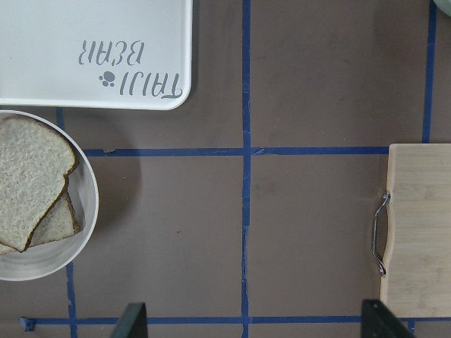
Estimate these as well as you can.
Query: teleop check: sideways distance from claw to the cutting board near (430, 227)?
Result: 25.8 centimetres right
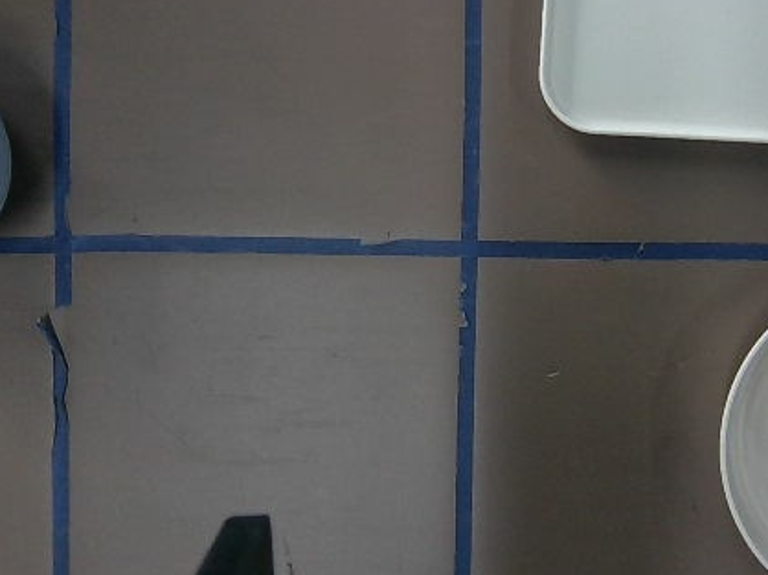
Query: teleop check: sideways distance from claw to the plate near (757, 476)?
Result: 15.8 centimetres right
